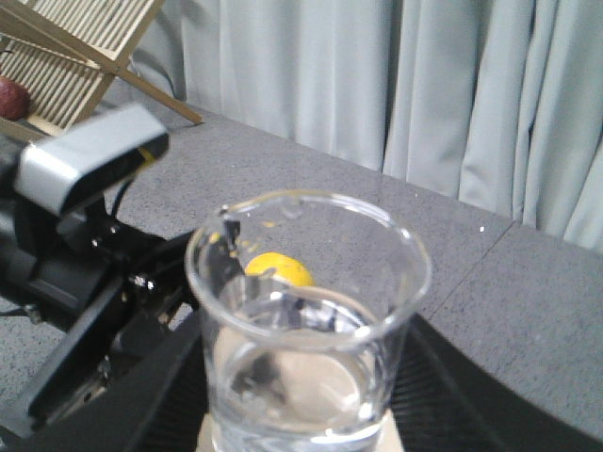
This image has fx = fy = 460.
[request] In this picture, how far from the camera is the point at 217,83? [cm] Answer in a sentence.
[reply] As far as I can tell, the point at 217,83 is 88.2 cm from the camera.
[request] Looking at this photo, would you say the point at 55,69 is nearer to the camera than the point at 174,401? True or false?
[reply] False.
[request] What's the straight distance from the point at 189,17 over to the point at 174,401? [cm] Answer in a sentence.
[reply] Measured in 3D, the distance from the point at 189,17 to the point at 174,401 is 87.2 cm.
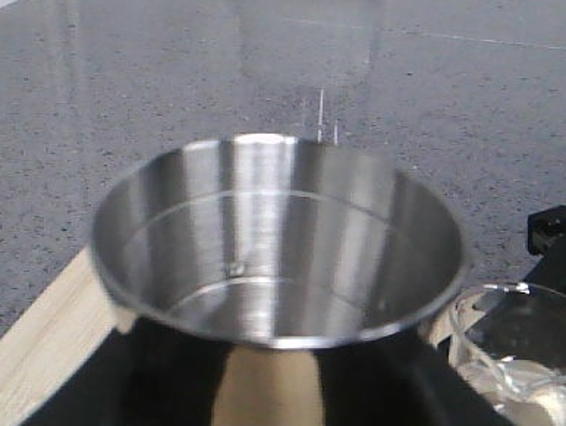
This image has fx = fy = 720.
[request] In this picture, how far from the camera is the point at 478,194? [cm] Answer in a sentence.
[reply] As far as I can tell, the point at 478,194 is 47.8 cm from the camera.
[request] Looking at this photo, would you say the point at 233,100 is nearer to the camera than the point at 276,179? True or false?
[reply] False.
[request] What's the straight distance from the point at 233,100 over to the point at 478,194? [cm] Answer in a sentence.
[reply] Measured in 3D, the distance from the point at 233,100 to the point at 478,194 is 21.7 cm.
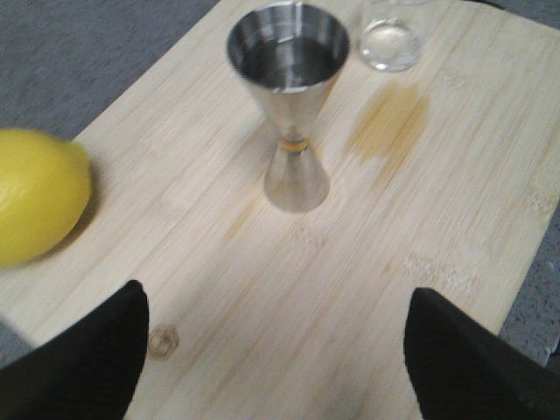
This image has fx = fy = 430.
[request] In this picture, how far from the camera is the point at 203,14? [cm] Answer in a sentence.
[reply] As far as I can tell, the point at 203,14 is 36.7 cm from the camera.
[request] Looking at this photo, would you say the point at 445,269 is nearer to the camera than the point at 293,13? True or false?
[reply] False.
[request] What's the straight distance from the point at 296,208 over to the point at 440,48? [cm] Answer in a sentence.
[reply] Measured in 3D, the distance from the point at 296,208 to the point at 440,48 is 16.8 cm.
